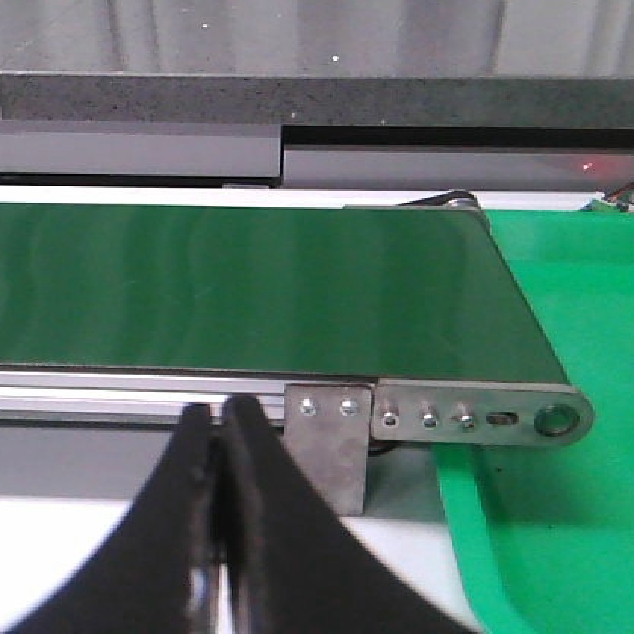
Should the end effector go left or right so it's aligned with the belt at (115,288)? left
I need to center on the green tray at (598,363). Shift left or right? right
how far ahead of the gripper tips is the green tray at (598,363) along its axis
I need it in millimeters. Digits only. 265
Compute the distance along the gripper's forward axis from the finger tips to the belt at (115,288). I need it in millimeters. Digits only. 227
